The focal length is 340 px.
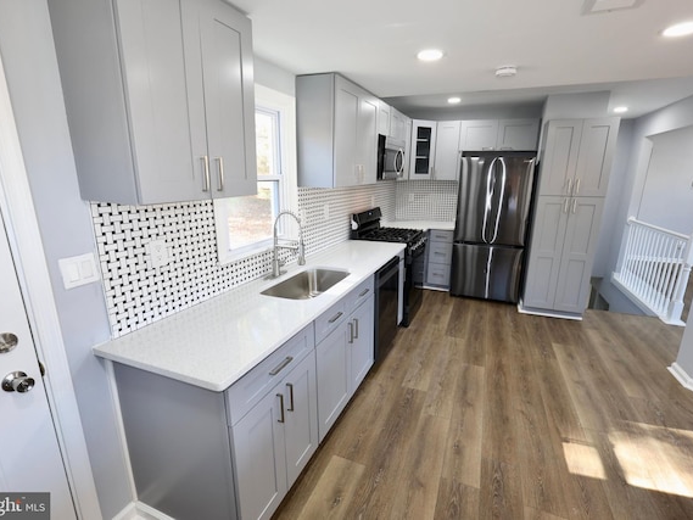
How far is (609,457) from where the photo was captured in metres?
1.97

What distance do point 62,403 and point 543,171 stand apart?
4191 millimetres

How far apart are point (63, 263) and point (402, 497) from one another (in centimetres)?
184

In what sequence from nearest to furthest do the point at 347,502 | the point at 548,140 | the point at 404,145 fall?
the point at 347,502
the point at 548,140
the point at 404,145

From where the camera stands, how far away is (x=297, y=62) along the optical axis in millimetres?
2201

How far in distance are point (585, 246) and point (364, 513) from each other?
346cm

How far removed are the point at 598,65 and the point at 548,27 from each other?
84cm

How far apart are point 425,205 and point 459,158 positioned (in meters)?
0.88

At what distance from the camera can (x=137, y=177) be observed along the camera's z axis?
1170mm

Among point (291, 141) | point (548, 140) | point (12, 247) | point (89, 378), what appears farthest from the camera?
point (548, 140)

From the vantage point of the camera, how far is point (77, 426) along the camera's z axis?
1.35m

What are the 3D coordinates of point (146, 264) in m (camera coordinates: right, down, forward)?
(-0.89, 0.02, 1.55)

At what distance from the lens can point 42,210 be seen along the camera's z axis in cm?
119

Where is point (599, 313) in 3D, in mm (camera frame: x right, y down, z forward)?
(3065, 647, 4041)

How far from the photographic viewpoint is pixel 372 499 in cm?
173

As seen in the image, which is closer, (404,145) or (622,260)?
(404,145)

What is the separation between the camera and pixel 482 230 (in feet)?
13.4

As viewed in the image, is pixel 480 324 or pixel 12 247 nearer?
pixel 12 247

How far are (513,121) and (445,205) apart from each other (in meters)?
1.40

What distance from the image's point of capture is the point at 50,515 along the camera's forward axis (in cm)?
131

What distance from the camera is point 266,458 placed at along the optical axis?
1.46m

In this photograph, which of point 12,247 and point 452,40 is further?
point 452,40

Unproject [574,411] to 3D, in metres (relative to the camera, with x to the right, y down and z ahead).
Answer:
(1.61, 1.06, 2.36)
